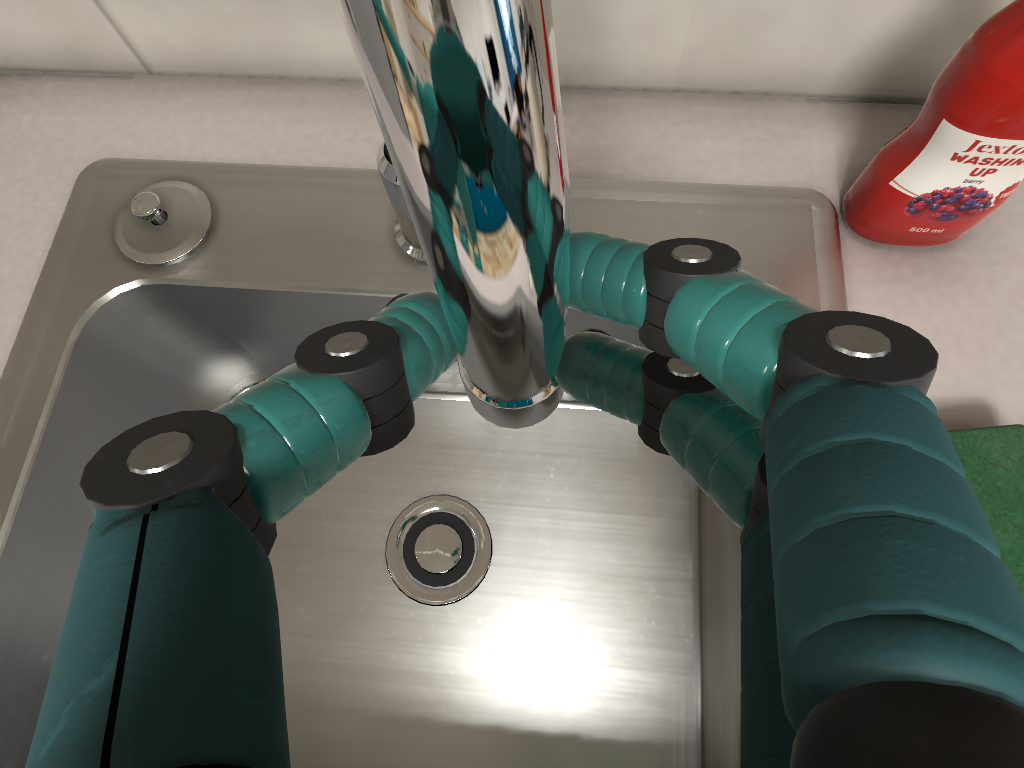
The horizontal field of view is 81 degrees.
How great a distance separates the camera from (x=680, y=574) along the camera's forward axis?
1.609 ft

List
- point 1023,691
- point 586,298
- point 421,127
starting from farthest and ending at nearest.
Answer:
point 586,298
point 421,127
point 1023,691

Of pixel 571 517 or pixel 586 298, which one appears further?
pixel 571 517

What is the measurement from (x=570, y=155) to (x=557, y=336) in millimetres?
351

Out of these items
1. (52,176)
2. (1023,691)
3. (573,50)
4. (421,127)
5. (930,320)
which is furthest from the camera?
(52,176)

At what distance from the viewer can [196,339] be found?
1.557ft

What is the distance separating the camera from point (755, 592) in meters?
0.078

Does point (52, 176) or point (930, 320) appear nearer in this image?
point (930, 320)

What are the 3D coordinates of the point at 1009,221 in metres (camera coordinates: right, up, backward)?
(0.328, 0.107, -0.392)

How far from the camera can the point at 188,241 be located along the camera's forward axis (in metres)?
0.404

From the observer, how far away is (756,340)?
82 mm

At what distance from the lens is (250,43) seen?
0.429 meters

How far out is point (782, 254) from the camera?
389mm

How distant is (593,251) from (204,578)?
3.15 inches

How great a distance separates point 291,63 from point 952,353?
1.618 ft

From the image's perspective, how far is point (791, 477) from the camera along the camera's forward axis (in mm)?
62

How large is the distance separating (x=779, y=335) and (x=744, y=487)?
0.026 meters

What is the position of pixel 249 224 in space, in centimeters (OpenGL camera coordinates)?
(-18.3, 11.1, -41.4)

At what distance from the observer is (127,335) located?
1.412ft

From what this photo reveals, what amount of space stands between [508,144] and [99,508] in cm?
6.8

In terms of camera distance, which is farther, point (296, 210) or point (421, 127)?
point (296, 210)

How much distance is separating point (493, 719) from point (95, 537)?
0.462 metres

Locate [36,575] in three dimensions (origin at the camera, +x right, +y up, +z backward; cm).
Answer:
(-29.9, -12.0, -37.4)
